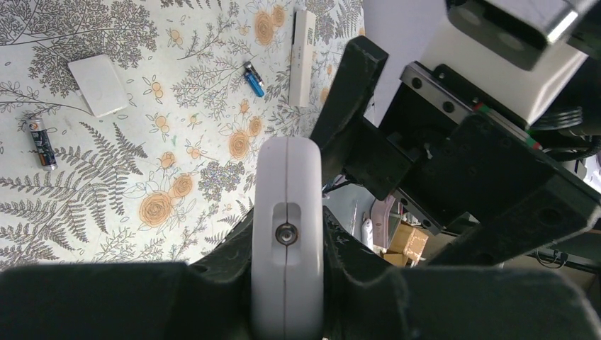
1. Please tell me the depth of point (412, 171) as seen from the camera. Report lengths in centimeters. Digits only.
19.0
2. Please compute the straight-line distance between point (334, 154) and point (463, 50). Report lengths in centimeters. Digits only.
8.4
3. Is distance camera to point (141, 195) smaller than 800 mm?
Yep.
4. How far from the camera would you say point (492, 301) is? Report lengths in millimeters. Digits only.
32
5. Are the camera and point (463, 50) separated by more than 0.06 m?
Yep.
